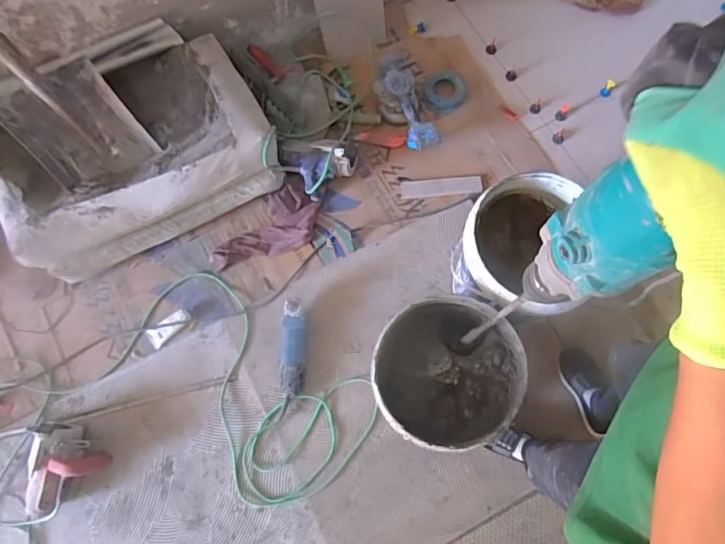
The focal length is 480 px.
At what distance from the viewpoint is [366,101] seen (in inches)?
58.20

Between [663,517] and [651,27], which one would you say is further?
[651,27]

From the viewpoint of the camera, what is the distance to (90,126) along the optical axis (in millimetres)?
1145

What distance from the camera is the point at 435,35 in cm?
155.8

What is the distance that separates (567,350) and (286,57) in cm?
116.4

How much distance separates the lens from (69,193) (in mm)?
1152

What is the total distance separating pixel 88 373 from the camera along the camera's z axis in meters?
1.246

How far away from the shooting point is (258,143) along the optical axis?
1192mm

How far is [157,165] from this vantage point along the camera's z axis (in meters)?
1.179

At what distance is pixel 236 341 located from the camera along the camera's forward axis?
4.175 ft

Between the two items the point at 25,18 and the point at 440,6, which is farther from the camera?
the point at 440,6

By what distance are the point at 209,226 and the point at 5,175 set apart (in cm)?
43.0

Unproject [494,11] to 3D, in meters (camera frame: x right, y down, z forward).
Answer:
(0.429, -0.831, 1.564)

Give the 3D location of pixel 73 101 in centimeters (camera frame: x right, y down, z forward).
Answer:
(-60.2, -35.4, 110.1)

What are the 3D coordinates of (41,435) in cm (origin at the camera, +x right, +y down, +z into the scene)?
(-70.0, 36.3, 110.3)

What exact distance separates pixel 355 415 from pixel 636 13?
60.76 inches

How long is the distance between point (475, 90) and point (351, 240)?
628 millimetres

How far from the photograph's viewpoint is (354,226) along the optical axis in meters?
1.365

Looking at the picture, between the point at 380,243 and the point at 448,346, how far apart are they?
460 mm

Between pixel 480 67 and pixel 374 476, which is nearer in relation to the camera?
pixel 374 476

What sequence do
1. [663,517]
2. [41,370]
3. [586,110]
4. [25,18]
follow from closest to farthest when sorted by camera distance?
[663,517], [25,18], [41,370], [586,110]

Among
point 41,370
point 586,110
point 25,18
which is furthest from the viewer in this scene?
point 586,110

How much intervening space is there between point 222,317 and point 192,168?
375mm
